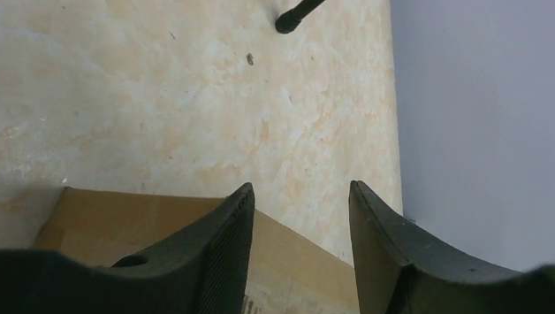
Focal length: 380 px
The point at <257, 15> lies at roughly 13.7 in from the camera.
The point at <427, 210> lies at roughly 30.5 in from the camera.
The point at <269, 229> lies at roughly 6.6 in from the camera.
The point at <345, 228> lies at roughly 20.5 in from the camera.
The point at <535, 72> lies at roughly 24.0 in from the camera.
The point at <30, 180> lies at roughly 7.8 in from the camera.
